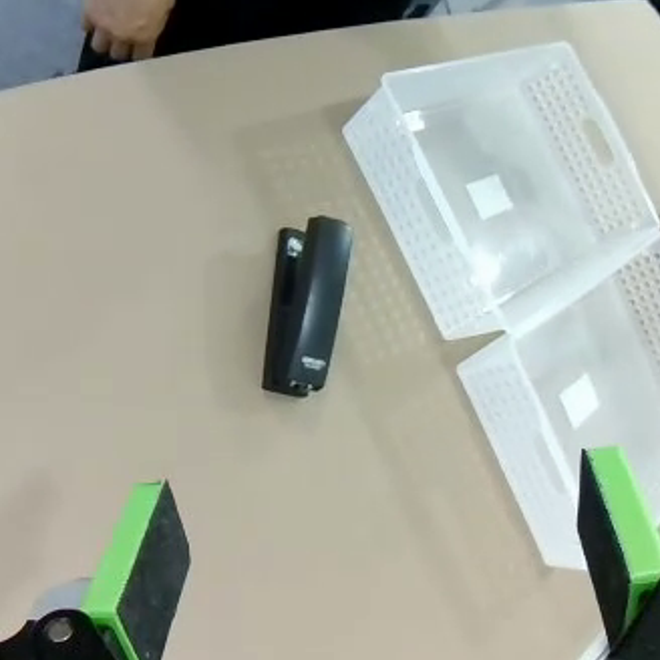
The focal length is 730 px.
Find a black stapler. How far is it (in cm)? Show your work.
Position in the image: (312, 256)
Opposite edges: (292, 395), (318, 218)
Span in the image = sqrt((318 - 292)^2 + (395 - 218)^2) = 179 px
Actual span: about 11.7 cm
Distance = focal length * actual span / span in the image = 730 * 11.7 / 179 = 47.7 cm
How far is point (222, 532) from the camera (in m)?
0.432
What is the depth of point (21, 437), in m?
0.386
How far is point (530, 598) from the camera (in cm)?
54.5
